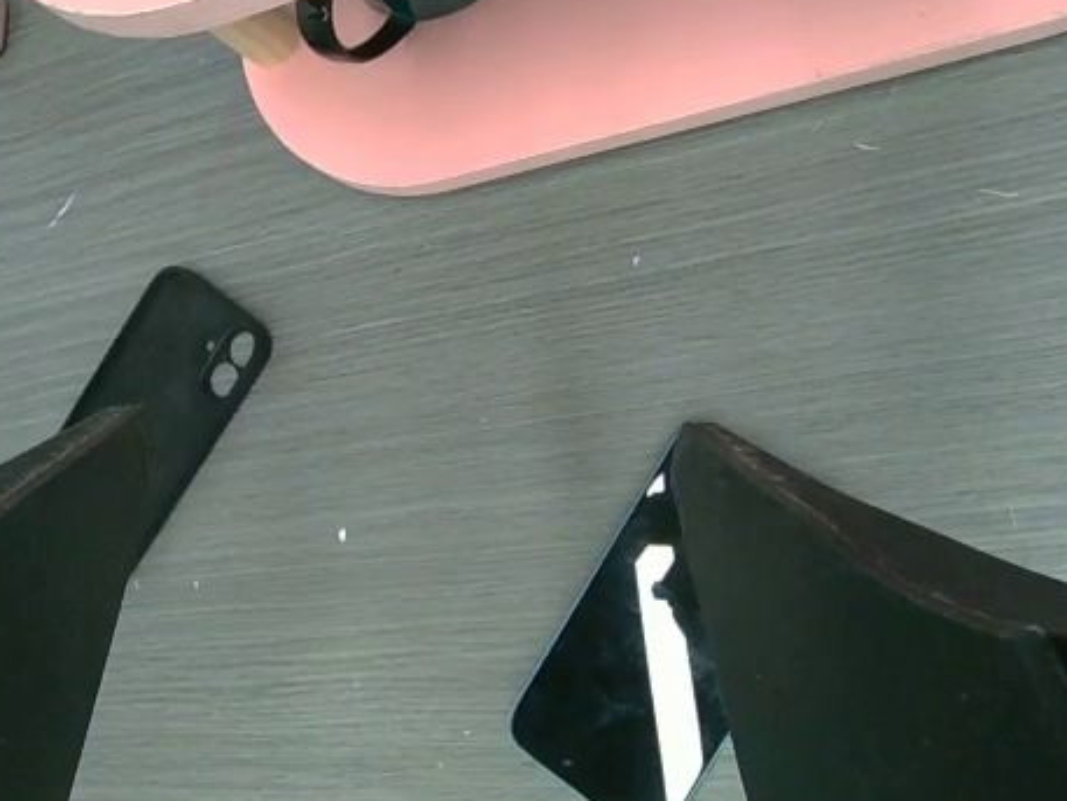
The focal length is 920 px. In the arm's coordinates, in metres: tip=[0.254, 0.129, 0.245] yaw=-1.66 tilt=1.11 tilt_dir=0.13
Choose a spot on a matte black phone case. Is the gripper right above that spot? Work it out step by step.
Matte black phone case: pixel (178, 332)
Where the gripper would land: (653, 488)
Gap right in the image ~ -0.224 m
Gap up in the image ~ 0.076 m
Image right, in the arm's axes = (cos(yaw), sin(yaw)) = (cos(-1.66), sin(-1.66)) = (-0.089, -0.996)
Image up, in the arm's axes = (-sin(yaw), cos(yaw)) = (0.996, -0.089)
Move = gap right * image right + gap up * image up = -0.224 * (-0.089, -0.996) + 0.076 * (0.996, -0.089) = (0.096, 0.216) m
New position = tip + move = (0.254, 0.129) + (0.096, 0.216) = (0.350, 0.345) m
Length of the move = sqrt(0.096**2 + 0.216**2) = 0.236 m
Lined up (within 0.02 m)? 0.236 >= 0.02, so no
